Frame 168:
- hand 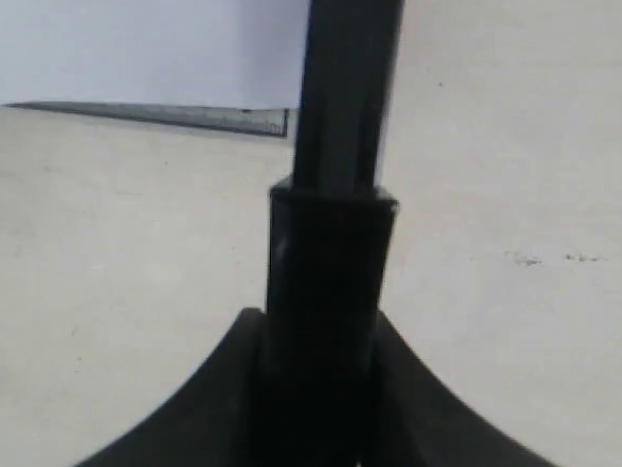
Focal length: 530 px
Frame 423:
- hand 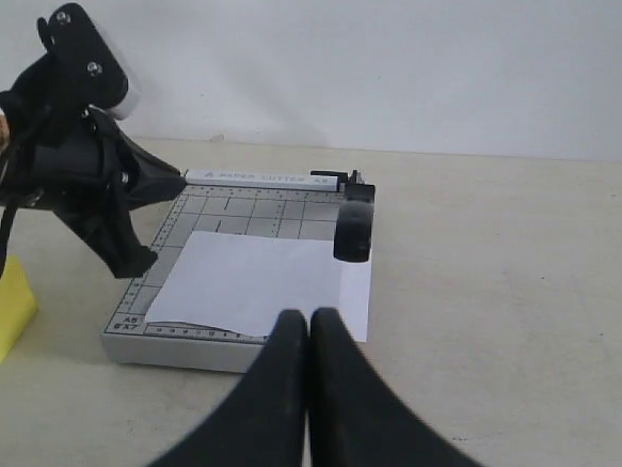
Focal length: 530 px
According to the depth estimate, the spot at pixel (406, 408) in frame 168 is 3.2 inches from the camera.
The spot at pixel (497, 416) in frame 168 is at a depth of 7.8 inches.
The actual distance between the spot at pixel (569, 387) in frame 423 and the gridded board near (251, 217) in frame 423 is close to 12.0 inches.
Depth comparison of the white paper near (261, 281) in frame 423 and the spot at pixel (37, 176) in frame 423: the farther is the white paper near (261, 281) in frame 423.
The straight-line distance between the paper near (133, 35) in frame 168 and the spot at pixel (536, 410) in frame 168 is 7.1 inches.
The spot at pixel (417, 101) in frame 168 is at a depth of 6.3 inches.
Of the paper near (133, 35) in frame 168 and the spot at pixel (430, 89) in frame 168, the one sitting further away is the spot at pixel (430, 89) in frame 168.
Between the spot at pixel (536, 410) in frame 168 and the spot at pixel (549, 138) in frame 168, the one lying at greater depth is the spot at pixel (536, 410) in frame 168.
